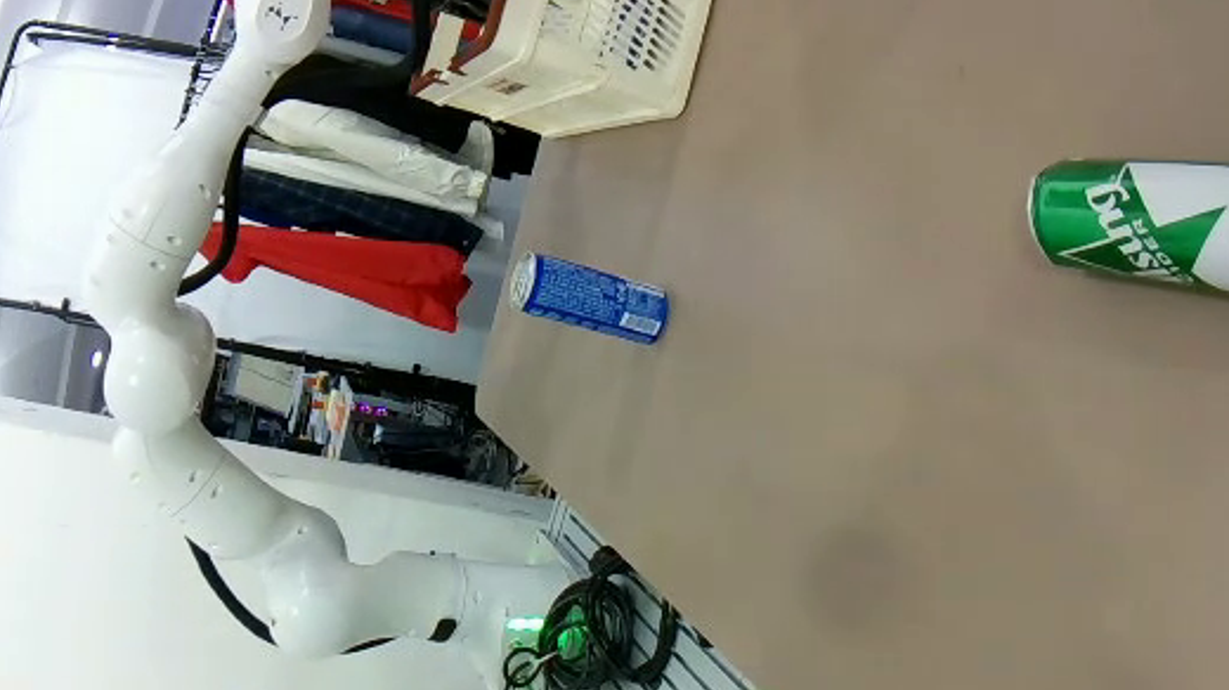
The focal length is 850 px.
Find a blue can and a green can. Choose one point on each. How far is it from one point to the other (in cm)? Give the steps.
Blue can: pixel (594, 296), depth ≈ 70.6 cm
Green can: pixel (1152, 225), depth ≈ 26.5 cm
Offset in the image plane ≈ 19.8 cm
Depth offset = 70.6 - 26.5 = 44.1 cm
Straight-line distance = √(offset in the image plane² + depth offset²) = √(19.8² + 44.1²) = 48.3 cm
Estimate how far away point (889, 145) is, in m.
0.490
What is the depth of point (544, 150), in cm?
112.6
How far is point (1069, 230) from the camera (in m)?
0.308
